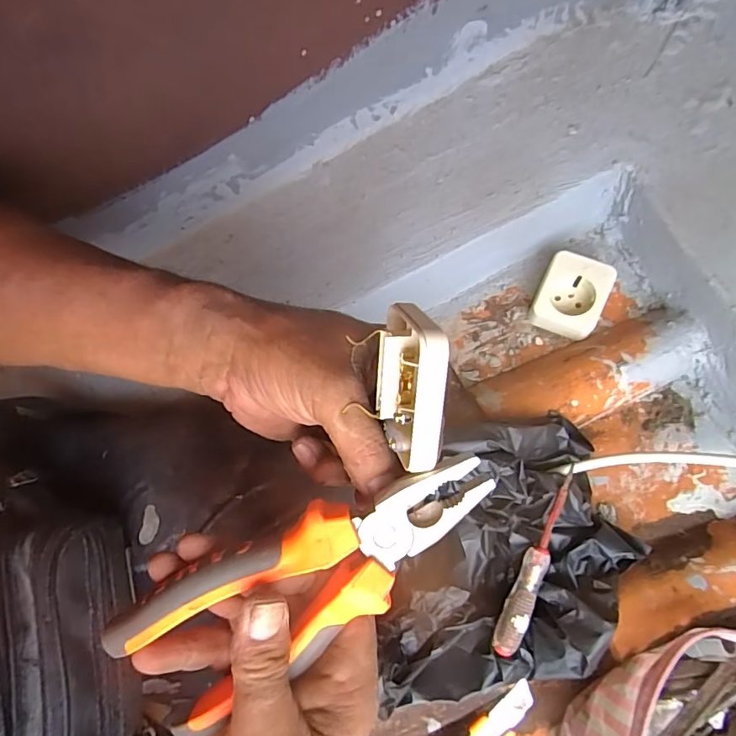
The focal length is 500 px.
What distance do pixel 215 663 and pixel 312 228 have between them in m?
0.344

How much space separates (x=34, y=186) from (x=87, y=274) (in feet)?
0.496

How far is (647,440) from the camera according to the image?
0.442m

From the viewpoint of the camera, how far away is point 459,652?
0.398m

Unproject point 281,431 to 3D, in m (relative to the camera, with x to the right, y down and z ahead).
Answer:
(-0.049, 0.037, 0.282)

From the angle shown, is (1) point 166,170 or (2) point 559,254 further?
(2) point 559,254

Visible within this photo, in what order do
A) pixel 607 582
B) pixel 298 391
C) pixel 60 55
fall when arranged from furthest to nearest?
pixel 607 582, pixel 60 55, pixel 298 391

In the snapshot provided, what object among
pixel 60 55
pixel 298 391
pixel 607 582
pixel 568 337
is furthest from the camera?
pixel 568 337

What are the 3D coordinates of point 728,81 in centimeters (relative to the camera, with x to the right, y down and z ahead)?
(28.5, -22.5, 41.5)

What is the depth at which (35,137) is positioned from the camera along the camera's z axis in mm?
332

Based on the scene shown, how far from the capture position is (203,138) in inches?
15.38

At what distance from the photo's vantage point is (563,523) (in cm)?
41.4

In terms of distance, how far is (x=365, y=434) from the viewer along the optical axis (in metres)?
0.233

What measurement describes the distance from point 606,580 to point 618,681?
0.074 metres

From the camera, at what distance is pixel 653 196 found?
42.0 centimetres

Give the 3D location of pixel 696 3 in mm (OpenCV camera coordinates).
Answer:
(261, -288, 420)

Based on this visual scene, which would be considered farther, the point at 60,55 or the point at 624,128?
the point at 624,128

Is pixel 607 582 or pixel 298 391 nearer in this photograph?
pixel 298 391

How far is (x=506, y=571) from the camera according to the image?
1.445 ft

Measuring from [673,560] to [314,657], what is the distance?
0.313 m

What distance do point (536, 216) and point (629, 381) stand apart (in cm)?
16.1

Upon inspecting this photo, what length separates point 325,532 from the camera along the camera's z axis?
0.716 feet

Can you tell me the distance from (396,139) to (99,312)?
0.304 meters
